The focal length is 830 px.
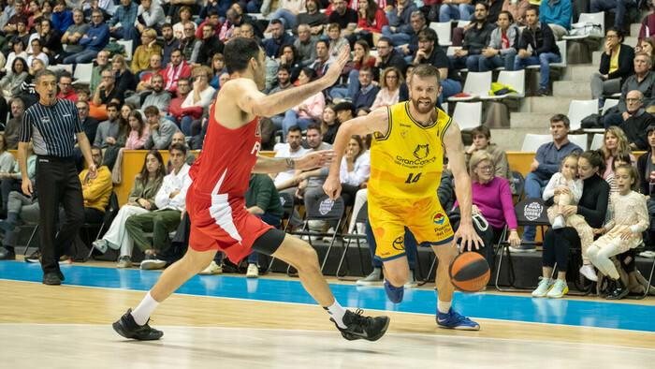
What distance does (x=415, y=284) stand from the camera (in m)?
8.51

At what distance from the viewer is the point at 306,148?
420 inches

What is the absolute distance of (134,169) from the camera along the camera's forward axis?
11.9m

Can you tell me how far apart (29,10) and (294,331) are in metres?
15.6

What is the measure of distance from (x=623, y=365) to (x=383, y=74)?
737cm

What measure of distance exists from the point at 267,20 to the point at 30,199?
5.88 meters

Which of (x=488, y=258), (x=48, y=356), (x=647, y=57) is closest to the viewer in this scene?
(x=48, y=356)

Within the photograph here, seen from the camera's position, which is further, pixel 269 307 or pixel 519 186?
pixel 519 186

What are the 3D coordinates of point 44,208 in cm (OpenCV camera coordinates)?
(-274, 23, 807)

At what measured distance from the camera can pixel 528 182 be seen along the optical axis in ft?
29.7

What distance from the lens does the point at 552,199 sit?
8.44m

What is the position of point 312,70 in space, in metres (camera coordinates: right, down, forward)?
(-0.21, -1.65, 12.11)

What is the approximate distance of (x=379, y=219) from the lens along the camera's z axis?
551 centimetres

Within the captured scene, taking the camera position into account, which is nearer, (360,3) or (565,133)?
(565,133)

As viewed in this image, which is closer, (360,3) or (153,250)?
(153,250)

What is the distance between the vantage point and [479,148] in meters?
9.19

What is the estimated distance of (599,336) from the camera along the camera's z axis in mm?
5250

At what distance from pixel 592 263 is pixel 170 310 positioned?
396 cm

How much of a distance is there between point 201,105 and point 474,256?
807cm

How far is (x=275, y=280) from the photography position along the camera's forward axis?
9.19 meters

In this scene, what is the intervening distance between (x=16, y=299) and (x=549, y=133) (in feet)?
22.9

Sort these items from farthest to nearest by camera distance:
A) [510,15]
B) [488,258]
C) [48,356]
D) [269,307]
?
[510,15], [488,258], [269,307], [48,356]

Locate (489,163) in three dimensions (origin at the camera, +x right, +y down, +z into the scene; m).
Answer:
(1.65, -0.21, 8.48)
